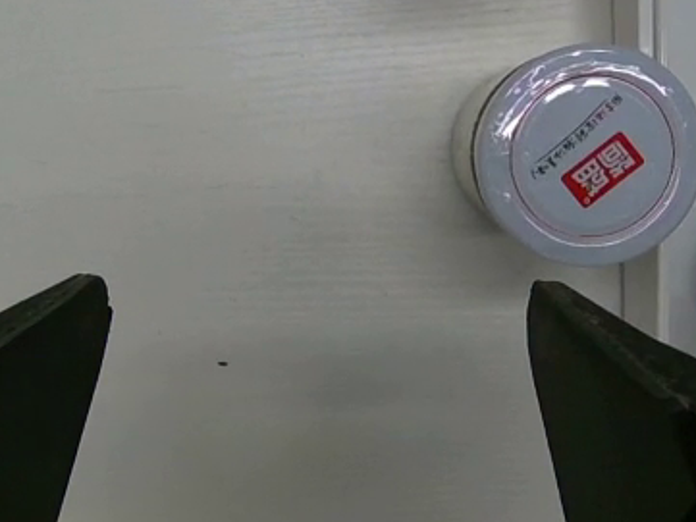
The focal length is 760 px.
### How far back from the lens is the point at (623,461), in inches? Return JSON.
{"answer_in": 4}

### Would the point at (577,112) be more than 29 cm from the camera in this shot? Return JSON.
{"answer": false}

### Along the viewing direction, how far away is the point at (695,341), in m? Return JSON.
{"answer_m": 0.30}

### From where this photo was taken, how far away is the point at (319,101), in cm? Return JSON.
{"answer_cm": 30}

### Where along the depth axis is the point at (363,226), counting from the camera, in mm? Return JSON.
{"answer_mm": 305}

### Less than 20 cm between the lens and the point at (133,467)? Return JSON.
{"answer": false}

